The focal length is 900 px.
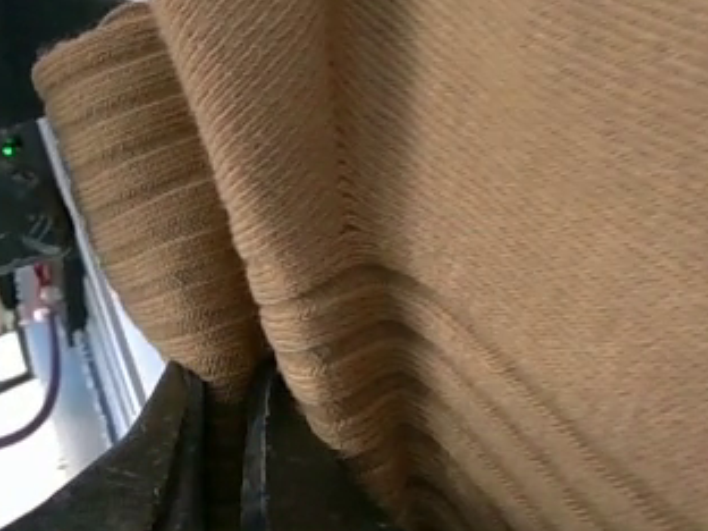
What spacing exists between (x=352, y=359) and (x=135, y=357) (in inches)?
9.62

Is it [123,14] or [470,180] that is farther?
[123,14]

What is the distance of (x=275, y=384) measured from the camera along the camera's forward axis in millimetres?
123

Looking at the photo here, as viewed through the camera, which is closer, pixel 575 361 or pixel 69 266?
pixel 575 361

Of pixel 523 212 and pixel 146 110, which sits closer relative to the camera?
pixel 523 212

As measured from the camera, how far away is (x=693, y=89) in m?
0.065

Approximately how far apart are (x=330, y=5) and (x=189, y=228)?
0.041 metres

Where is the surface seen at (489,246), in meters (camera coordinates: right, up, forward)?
(0.013, 0.002, 0.091)

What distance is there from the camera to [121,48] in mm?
121

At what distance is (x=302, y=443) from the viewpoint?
10.2 cm

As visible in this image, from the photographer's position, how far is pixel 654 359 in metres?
0.075

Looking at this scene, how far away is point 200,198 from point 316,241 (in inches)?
1.07

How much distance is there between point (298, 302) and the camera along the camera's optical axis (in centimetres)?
10.5

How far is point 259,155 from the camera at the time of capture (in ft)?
0.324

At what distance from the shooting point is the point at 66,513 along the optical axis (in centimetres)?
7.9

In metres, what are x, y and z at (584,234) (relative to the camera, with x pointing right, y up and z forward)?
(0.020, 0.003, 0.079)

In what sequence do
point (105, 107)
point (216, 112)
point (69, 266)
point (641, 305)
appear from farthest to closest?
1. point (69, 266)
2. point (105, 107)
3. point (216, 112)
4. point (641, 305)

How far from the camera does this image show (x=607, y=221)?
7.6 cm

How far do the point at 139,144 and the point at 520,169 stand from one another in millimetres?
61

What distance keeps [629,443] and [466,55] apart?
38 millimetres

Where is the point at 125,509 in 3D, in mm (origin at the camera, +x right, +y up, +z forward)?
(-21, -23, 81)

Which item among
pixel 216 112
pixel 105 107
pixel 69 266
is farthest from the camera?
pixel 69 266

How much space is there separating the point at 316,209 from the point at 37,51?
114 mm
